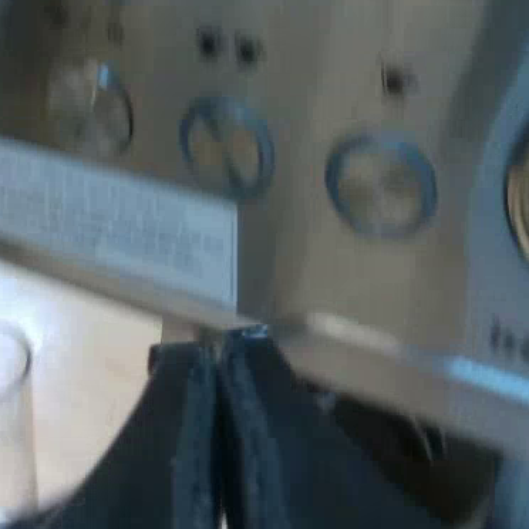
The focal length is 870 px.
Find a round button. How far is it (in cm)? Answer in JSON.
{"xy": [380, 181], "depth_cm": 15.3}
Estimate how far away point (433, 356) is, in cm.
16.4
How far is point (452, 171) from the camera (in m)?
0.15
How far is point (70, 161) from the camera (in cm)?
18.5
